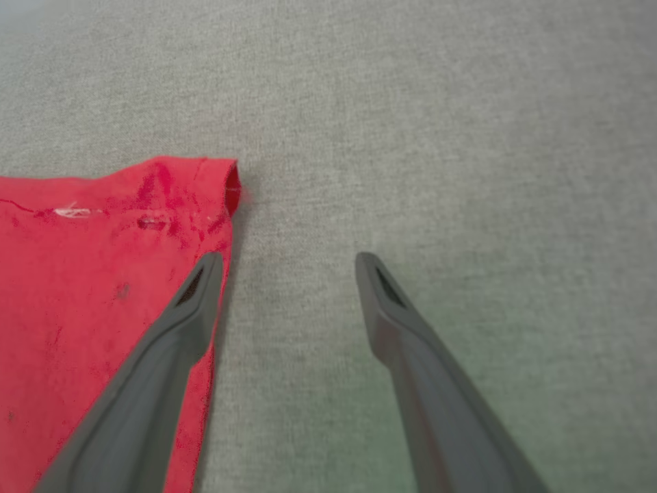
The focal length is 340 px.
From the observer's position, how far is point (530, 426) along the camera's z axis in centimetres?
10.5

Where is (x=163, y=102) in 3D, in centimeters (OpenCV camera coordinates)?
(-8.2, -7.2, 15.7)

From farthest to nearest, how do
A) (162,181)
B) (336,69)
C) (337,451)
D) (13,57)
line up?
(13,57) > (336,69) > (162,181) > (337,451)

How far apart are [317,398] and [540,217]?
0.098 metres

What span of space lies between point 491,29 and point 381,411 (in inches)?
6.40

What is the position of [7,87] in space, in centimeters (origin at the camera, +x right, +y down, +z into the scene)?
(-20.4, -10.3, 18.2)

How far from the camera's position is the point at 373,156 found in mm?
135

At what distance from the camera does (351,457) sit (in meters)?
0.105

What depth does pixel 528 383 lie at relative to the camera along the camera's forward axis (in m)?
0.108

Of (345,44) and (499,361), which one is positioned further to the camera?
(345,44)

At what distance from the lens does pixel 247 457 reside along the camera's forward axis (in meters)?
0.107

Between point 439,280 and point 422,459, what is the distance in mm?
63

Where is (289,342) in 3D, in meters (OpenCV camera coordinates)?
(-0.013, 0.033, 0.116)

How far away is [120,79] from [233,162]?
107 mm

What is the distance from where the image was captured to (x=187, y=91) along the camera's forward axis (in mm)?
157

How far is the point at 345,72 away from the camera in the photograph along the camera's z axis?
0.151 m

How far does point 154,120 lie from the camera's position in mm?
153

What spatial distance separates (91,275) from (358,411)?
11.6 centimetres

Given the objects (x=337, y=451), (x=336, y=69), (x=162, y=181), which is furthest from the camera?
(x=336, y=69)

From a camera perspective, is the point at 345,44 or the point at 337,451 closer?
the point at 337,451

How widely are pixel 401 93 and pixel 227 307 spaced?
0.368ft

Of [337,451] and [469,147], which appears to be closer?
[337,451]

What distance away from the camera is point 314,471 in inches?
4.12
